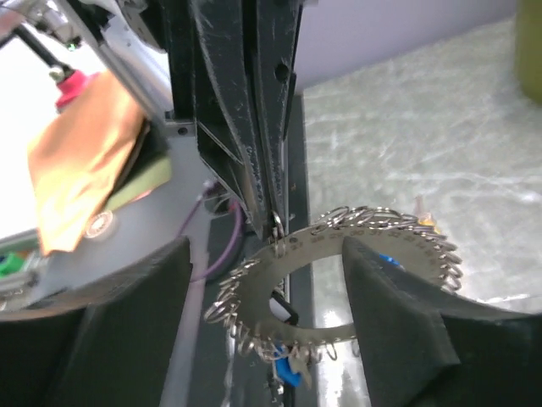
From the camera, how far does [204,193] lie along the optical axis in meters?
0.594

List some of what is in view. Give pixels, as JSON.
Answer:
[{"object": "blue-headed key", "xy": [286, 373]}, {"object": "keyring", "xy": [339, 255]}]

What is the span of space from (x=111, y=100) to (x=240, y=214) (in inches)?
21.66

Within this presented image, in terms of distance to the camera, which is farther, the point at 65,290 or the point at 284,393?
the point at 65,290

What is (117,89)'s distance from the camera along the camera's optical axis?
84.2cm

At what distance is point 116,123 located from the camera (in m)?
0.801

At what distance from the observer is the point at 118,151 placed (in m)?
0.773

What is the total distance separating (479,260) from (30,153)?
956 mm

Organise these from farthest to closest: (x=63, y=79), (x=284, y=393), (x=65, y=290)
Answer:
(x=63, y=79) → (x=65, y=290) → (x=284, y=393)

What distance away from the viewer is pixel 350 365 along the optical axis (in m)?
0.337

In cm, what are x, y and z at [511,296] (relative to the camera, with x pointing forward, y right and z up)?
(32.1, 22.9, -9.2)

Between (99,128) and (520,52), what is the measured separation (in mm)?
834

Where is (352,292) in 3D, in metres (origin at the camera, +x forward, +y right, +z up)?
(0.133, 0.030, -0.036)

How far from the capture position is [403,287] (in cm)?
8.8

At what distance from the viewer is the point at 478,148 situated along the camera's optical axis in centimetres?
44.3

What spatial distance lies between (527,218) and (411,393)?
37.7 centimetres

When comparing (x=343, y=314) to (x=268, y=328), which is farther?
(x=343, y=314)

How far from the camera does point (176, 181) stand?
0.663 metres
